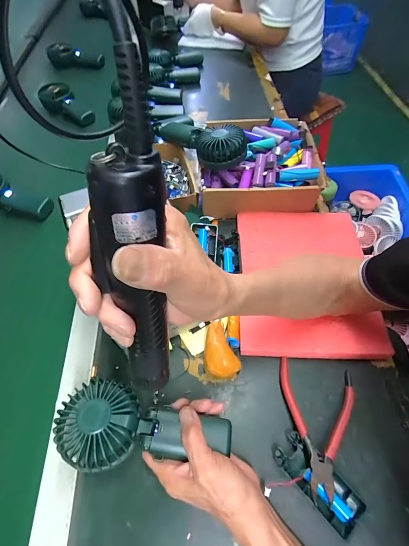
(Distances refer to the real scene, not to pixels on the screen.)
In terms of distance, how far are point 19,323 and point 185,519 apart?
431 millimetres

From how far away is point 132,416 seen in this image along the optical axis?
0.942 ft

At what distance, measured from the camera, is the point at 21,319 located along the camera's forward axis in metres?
0.519

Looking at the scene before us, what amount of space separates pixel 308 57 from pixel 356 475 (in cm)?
107.0

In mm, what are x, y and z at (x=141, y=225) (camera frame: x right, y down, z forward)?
(-32, -24, 143)

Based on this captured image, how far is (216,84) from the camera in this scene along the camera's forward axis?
0.780m

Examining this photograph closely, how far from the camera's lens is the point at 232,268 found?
440 mm

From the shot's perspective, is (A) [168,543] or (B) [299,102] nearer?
(A) [168,543]

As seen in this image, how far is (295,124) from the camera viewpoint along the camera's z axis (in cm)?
55.9

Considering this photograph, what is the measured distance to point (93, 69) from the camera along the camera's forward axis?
885 millimetres

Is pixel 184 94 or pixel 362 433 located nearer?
pixel 362 433

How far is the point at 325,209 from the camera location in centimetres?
53.2

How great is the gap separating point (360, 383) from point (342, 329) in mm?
73

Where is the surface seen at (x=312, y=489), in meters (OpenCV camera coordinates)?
(0.111, 0.222, 0.287)

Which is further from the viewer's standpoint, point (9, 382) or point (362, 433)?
point (9, 382)

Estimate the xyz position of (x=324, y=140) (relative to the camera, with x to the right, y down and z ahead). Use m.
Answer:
(0.501, -0.557, 1.193)

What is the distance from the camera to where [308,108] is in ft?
3.636

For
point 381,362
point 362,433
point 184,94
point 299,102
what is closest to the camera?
point 362,433

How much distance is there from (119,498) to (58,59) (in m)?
1.144

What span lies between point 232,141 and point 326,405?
1.350ft

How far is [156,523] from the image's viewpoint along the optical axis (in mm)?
286

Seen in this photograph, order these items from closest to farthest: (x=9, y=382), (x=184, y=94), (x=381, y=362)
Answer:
(x=381, y=362) → (x=9, y=382) → (x=184, y=94)

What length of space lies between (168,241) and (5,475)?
0.512m
